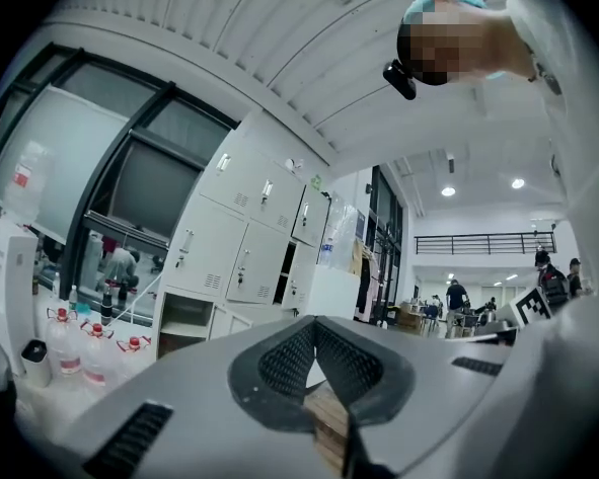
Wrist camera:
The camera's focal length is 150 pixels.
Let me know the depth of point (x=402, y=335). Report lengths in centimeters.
Estimated at 6.4 cm.

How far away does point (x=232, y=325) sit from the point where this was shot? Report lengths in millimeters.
Somewhere near 618 mm.

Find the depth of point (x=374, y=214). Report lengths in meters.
The camera is 3.453 m from point (x=374, y=214).

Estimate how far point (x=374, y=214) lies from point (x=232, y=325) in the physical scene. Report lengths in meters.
Estimated: 3.691 m.

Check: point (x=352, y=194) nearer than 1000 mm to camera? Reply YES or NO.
NO

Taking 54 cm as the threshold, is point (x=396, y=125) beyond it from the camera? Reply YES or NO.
YES

